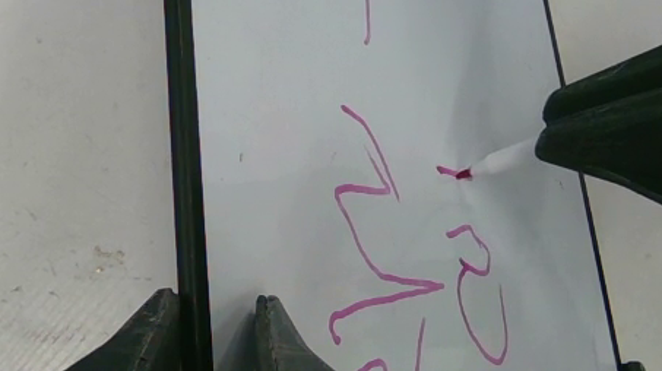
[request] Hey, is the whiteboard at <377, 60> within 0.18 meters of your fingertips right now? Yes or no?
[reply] Yes
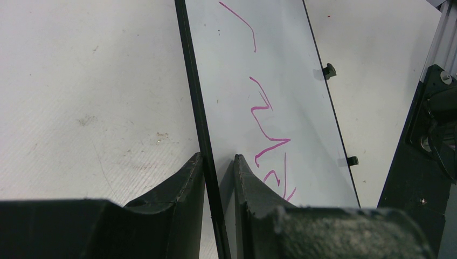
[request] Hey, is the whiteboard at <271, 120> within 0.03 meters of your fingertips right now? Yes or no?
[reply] No
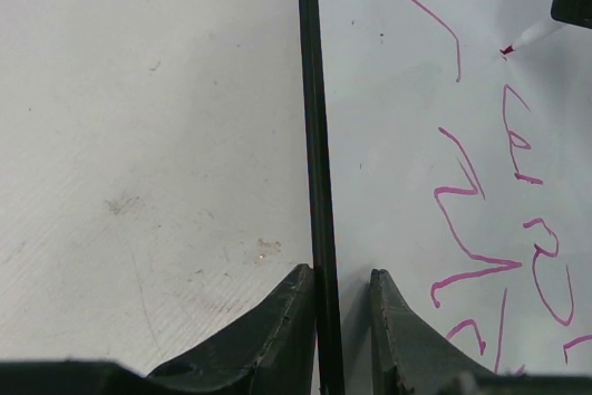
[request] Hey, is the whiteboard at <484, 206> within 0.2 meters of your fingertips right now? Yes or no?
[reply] Yes
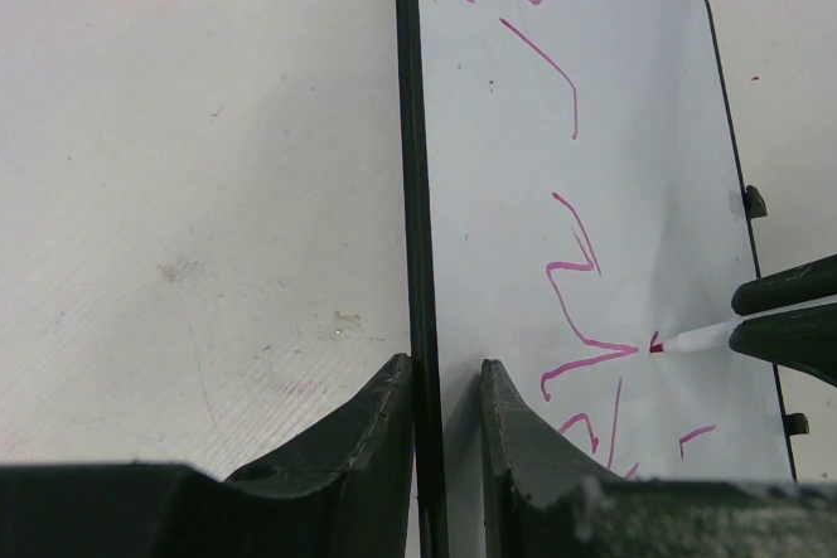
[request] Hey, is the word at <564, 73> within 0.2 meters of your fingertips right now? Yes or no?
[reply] Yes
